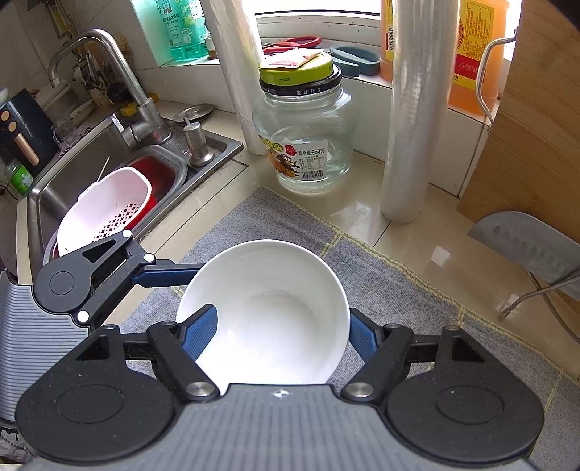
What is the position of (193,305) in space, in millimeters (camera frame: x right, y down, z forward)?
(-52, 34, 153)

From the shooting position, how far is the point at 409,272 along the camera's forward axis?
235 millimetres

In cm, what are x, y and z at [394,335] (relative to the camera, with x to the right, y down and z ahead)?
(3.9, 3.0, 8.5)

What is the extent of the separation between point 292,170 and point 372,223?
104 mm

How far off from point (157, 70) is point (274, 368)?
69.3 cm

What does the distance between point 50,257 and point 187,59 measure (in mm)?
499

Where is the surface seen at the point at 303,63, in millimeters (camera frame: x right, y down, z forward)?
(20, -166, 200)

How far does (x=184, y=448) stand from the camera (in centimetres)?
3.8

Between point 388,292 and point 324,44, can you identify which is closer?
point 388,292

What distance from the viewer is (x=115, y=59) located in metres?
0.312

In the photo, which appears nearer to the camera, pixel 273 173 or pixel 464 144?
pixel 464 144

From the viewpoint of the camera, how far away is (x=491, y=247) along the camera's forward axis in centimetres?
18.4

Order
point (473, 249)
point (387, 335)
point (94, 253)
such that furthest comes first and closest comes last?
point (473, 249), point (94, 253), point (387, 335)

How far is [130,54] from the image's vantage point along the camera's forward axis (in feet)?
1.667

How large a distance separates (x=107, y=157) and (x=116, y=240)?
72.2cm

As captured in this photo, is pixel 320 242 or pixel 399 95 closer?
pixel 399 95

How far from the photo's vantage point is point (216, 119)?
18.13 inches

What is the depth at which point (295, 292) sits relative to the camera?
6.40 inches

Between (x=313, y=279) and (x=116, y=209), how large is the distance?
0.457 metres

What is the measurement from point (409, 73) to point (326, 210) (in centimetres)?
17.5

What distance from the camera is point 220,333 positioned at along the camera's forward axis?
157mm

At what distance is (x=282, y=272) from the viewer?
0.164 meters

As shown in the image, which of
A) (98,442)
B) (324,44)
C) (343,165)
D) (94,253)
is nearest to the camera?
(98,442)
